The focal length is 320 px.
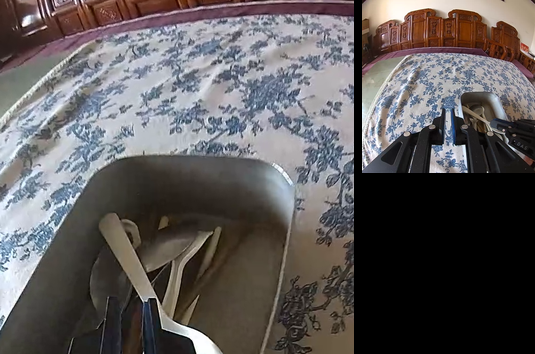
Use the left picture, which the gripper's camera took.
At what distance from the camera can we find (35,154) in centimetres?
35.6

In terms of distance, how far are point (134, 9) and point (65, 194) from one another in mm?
1205

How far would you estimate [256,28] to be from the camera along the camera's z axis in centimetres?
47.9

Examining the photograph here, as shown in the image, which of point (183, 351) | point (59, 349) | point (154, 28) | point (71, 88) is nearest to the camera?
point (183, 351)

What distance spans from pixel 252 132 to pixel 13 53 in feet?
5.951

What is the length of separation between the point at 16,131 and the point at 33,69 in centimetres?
34.2

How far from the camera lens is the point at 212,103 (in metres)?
0.327

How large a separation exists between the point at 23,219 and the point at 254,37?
40.0cm

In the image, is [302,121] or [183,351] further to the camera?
[302,121]

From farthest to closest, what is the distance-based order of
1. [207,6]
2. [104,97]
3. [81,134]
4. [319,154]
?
[207,6] > [104,97] > [81,134] > [319,154]

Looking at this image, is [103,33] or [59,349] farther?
[103,33]

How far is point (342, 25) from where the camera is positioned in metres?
0.431

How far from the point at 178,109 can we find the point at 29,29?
1577mm

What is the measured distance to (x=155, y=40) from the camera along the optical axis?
1.809 ft

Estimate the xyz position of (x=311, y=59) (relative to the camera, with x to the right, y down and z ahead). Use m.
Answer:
(0.169, -0.150, 0.358)

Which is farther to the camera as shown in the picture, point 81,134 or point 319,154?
point 81,134

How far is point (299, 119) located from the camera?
271 mm

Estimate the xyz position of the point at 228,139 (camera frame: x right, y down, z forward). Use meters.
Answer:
(0.045, -0.034, 0.280)

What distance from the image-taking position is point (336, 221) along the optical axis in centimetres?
19.1

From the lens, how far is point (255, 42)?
435 mm

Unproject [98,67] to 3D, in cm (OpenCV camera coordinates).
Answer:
(-12.7, -19.3, 52.3)

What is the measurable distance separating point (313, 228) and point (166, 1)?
4.045 ft

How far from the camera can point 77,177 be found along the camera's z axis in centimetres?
30.1
